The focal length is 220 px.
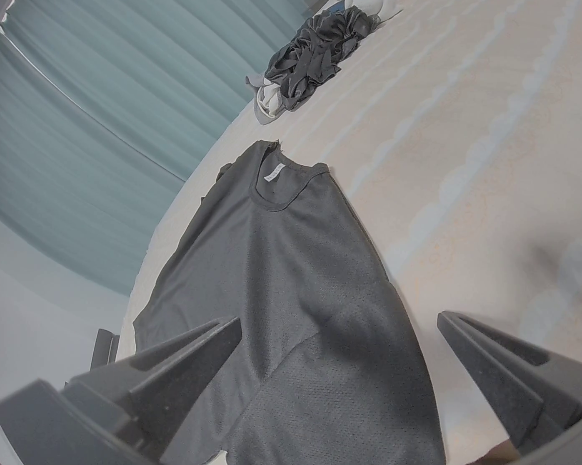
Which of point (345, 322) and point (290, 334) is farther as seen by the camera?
point (290, 334)

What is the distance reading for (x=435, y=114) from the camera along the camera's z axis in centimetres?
13.2

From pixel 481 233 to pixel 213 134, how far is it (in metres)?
1.748

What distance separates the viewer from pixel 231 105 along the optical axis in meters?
1.416

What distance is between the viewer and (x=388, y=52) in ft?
0.788

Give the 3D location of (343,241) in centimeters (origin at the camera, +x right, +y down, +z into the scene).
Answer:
(3.6, 0.6, 14.9)

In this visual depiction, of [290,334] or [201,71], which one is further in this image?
[201,71]

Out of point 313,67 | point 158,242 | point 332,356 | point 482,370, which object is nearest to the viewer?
point 482,370

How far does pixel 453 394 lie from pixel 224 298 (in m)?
0.222

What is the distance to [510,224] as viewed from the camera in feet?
0.233

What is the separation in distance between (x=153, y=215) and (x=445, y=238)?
2.114 meters

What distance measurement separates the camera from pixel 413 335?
0.090 m

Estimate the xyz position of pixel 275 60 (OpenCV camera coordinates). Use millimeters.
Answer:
(-48, -367, 385)

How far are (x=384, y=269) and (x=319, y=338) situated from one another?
0.057 m

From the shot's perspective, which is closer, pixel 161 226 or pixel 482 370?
pixel 482 370

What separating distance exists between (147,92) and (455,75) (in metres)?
1.784

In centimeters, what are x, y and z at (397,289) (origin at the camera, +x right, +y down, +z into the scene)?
(5.7, 3.2, 10.7)

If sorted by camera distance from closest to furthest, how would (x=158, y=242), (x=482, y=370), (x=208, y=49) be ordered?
(x=482, y=370), (x=158, y=242), (x=208, y=49)

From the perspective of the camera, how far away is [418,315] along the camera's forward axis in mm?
93

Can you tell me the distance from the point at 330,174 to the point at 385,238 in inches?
3.87

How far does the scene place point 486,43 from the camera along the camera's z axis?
107mm

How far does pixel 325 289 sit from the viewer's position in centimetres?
14.2

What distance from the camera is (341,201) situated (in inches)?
6.63
